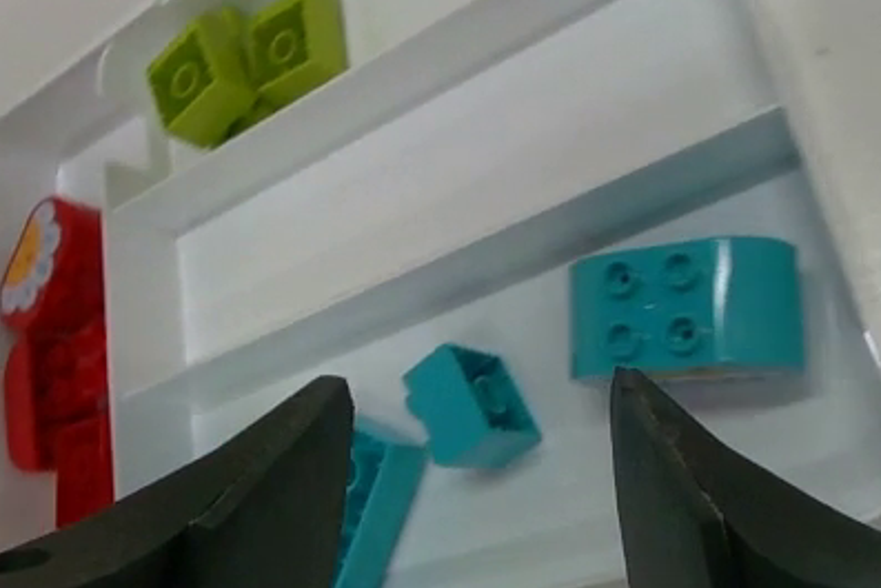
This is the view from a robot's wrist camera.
[request] What's the biggest dimension of the large teal curved brick at [695, 307] in centimetres? Tell me briefly.
[reply] Around 5.9 cm, longest side.
[request] Could you estimate how far the large teal curved brick at [695, 307] is from the camera in centimetres? Tell me briefly.
[reply] 21.5 cm or so.
[request] Tell me the width of the large teal curved brick at [695, 307] in the real world. [centimetres] Tell me briefly.
[reply] My estimate is 3.2 cm.
